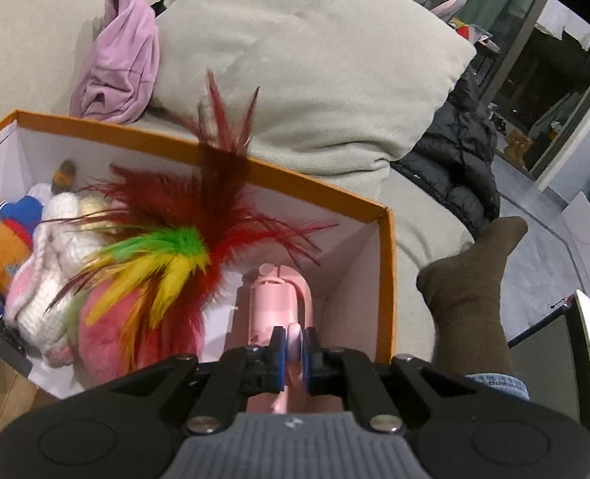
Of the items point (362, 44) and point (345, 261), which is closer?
point (345, 261)

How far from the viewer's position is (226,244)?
17.5cm

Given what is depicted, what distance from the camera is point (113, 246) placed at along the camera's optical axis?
138mm

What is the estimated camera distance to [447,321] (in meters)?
0.298

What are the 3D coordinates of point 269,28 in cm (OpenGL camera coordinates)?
(-3.2, 26.6, -32.3)

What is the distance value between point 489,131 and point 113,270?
1.947ft

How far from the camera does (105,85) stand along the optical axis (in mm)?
301

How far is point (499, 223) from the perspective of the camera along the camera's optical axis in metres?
0.366

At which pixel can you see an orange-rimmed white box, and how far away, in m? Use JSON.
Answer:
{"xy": [299, 179], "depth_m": 0.170}

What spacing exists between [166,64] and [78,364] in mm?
348

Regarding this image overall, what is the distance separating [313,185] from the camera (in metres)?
0.171

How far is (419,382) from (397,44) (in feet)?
1.372

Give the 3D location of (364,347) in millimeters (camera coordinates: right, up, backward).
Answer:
(35, -53, -145)

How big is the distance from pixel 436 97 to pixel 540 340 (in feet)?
1.936

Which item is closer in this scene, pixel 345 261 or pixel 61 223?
pixel 61 223

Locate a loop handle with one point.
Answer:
[306, 296]

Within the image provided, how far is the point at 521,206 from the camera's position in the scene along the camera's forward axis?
5.109 feet

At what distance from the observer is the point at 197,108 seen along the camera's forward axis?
33.1 cm

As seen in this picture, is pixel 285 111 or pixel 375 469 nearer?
pixel 375 469

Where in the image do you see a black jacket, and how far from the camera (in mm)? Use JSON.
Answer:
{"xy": [450, 160], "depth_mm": 433}
